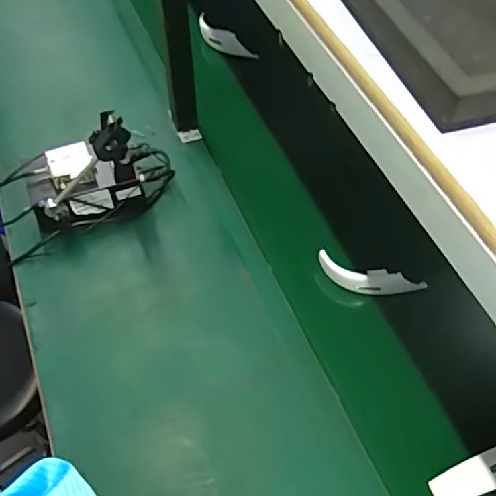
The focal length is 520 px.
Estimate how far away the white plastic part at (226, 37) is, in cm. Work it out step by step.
Endpoints: (198, 19), (258, 58)
Physical span: about 16.5 cm
Span in pixels = sqrt((258 - 198)^2 + (58 - 19)^2) = 72 px
Depth = focal length * physical span / span in pixels = 520 * 16.5 / 72 = 119.2 cm
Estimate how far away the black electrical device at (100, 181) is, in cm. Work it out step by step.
Endpoints: (42, 233), (164, 152)
Physical span: about 24.0 cm
Span in pixels = sqrt((164 - 42)^2 + (233 - 152)^2) = 146 px
Depth = focal length * physical span / span in pixels = 520 * 24.0 / 146 = 85.5 cm
